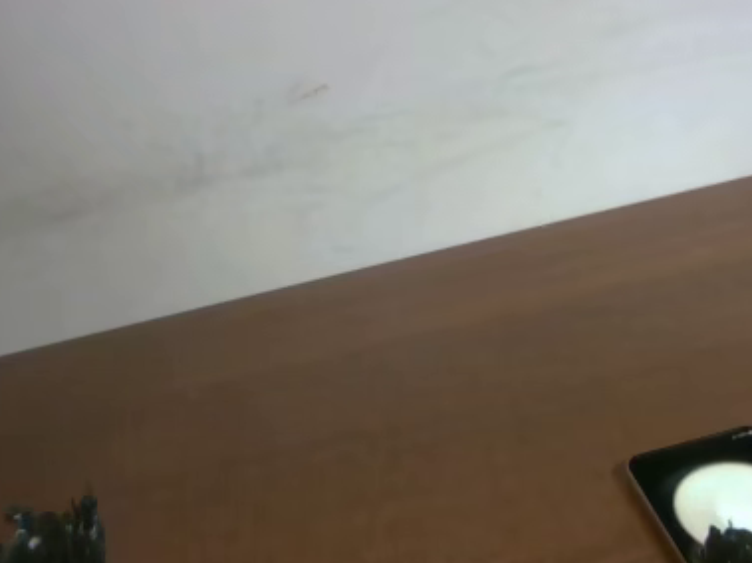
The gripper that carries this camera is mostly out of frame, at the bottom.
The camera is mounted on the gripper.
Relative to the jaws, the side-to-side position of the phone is 121 millimetres right.
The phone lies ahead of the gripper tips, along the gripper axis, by 190 millimetres.
